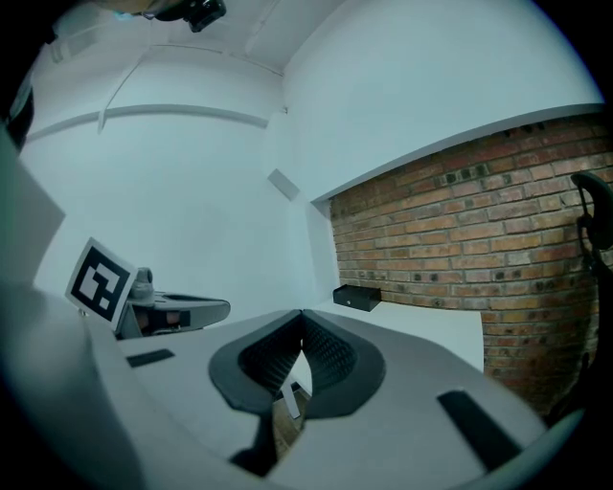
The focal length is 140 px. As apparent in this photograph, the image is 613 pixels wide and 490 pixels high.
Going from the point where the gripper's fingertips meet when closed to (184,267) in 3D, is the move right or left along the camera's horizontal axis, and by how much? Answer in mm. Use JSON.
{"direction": "left", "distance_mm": 622}

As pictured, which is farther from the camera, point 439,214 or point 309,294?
point 309,294

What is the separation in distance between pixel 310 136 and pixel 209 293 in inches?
44.70

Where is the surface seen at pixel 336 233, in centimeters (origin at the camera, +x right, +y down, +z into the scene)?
(21.3, -6.7, 97.2)

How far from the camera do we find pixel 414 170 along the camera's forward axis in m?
0.53

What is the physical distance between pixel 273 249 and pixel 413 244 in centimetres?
78.3

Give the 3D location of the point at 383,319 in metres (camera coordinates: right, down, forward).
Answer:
(0.348, 0.342, 0.553)

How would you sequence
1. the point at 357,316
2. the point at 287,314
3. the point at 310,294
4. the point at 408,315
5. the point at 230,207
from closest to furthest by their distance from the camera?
1. the point at 287,314
2. the point at 408,315
3. the point at 357,316
4. the point at 230,207
5. the point at 310,294

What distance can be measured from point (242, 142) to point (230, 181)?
0.34 m

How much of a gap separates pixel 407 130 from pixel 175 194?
3.715 feet

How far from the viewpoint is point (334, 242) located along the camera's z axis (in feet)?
3.26

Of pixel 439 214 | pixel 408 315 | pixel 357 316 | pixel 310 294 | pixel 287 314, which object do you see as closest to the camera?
pixel 287 314

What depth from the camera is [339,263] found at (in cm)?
97.4

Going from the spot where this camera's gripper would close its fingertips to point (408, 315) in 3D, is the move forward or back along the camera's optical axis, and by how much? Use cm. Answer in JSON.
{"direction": "forward", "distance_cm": 41.8}

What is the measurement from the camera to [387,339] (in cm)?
6.2

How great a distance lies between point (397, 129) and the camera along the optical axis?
1.398ft

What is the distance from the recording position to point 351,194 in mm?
843

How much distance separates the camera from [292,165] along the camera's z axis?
879 millimetres

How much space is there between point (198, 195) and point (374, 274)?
1091mm

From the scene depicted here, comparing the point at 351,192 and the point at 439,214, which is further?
the point at 351,192

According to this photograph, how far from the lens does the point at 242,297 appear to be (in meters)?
0.77

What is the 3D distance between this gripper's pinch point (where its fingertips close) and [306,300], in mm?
931

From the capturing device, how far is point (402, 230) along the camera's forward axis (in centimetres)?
62.0

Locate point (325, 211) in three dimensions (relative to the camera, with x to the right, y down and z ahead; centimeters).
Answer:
(13.7, -21.8, 99.5)

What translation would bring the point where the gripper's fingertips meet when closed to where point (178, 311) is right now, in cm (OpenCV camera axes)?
(-13.6, 2.5, 1.5)

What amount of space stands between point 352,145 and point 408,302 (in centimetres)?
83.0

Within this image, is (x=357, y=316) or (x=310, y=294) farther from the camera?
(x=310, y=294)
